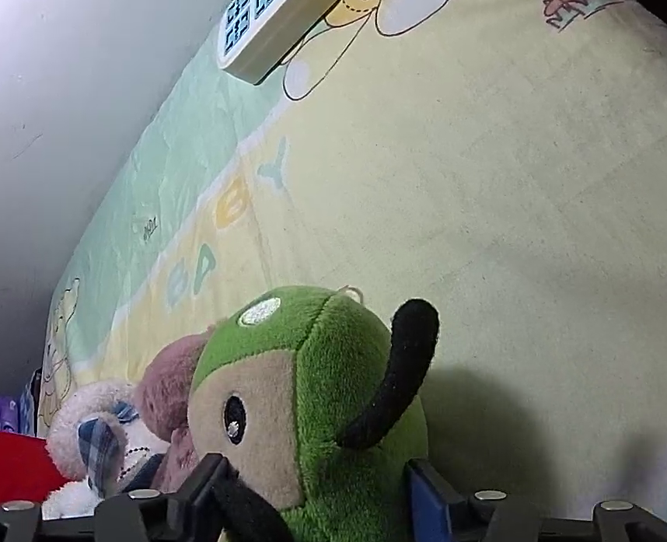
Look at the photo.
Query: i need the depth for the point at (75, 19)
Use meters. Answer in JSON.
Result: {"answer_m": 0.539}
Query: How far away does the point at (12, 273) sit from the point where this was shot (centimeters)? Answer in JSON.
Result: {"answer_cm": 79.0}
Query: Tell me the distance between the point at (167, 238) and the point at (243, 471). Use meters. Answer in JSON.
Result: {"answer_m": 0.381}
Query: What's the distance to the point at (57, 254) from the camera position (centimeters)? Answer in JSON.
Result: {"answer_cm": 78.6}
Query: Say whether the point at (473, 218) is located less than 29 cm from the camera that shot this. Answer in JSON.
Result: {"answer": true}
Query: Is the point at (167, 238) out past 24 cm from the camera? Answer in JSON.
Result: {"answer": true}
